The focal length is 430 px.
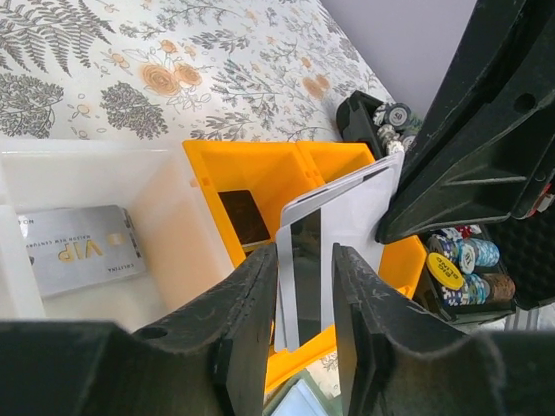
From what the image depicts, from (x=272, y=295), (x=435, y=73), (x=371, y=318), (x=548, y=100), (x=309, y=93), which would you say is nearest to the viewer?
(x=371, y=318)

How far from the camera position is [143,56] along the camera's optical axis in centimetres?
44.0

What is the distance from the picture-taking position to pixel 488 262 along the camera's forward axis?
0.573 meters

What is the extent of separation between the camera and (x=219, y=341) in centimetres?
6.8

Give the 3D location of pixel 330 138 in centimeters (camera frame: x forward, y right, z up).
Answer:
(59.0, 7.4, 9.6)

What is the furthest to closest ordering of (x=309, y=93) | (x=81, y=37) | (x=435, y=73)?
(x=435, y=73) → (x=309, y=93) → (x=81, y=37)

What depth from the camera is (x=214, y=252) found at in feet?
0.913

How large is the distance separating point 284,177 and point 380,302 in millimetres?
308

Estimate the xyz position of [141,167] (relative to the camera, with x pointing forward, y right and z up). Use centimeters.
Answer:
(29.4, -9.0, 2.7)

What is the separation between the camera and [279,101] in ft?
1.828

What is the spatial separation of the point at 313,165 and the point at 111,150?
0.179 m

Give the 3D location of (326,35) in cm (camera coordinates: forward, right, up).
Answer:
(76.4, 8.9, 31.1)

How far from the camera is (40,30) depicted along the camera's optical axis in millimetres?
378

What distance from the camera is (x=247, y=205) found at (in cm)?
40.9

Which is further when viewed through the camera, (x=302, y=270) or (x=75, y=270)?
(x=75, y=270)

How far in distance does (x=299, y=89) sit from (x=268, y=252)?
0.507 m

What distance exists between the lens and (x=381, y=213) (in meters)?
0.175

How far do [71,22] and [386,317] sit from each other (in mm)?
429

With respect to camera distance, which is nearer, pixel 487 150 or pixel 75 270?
pixel 487 150

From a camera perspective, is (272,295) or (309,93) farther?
(309,93)

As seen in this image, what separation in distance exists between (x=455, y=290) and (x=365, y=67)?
49.1cm

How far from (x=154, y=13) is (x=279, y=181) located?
0.253 metres

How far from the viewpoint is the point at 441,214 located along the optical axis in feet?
0.631
